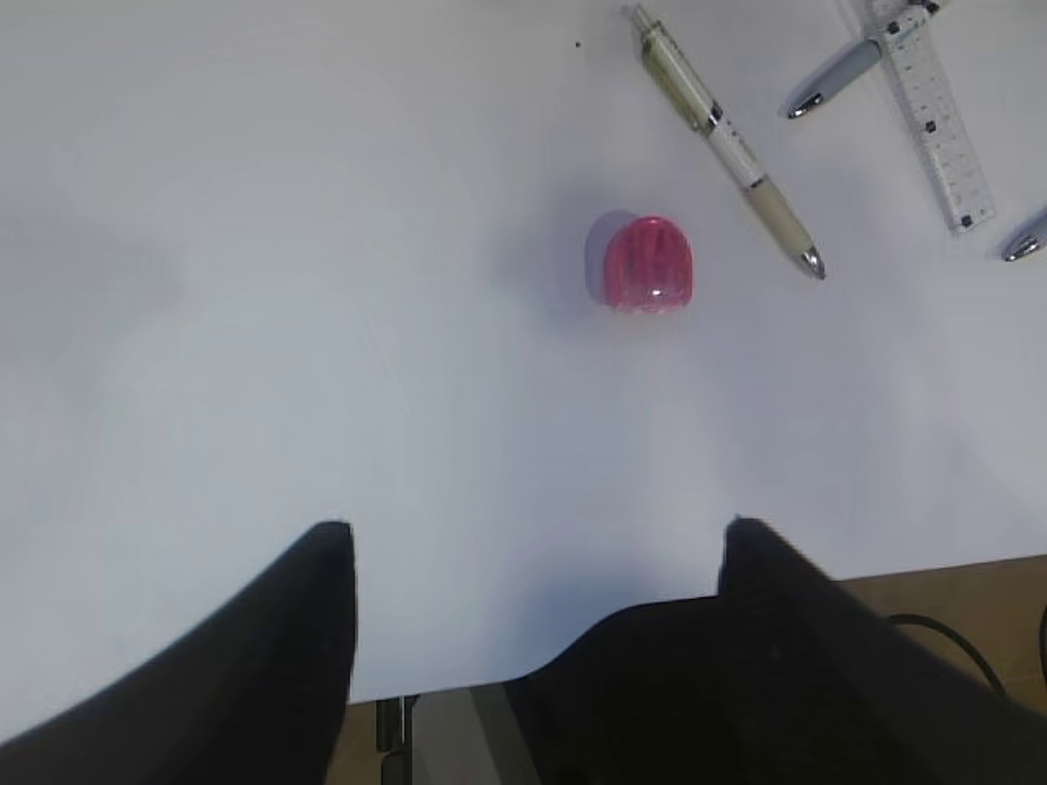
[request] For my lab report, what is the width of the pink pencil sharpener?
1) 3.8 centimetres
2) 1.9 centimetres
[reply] 1
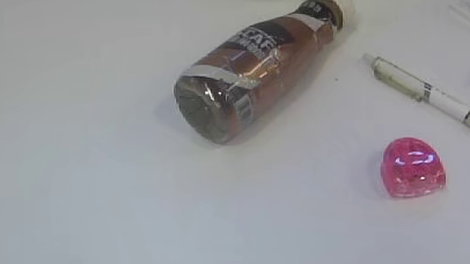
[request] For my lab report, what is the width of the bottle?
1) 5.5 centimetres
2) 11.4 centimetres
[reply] 1
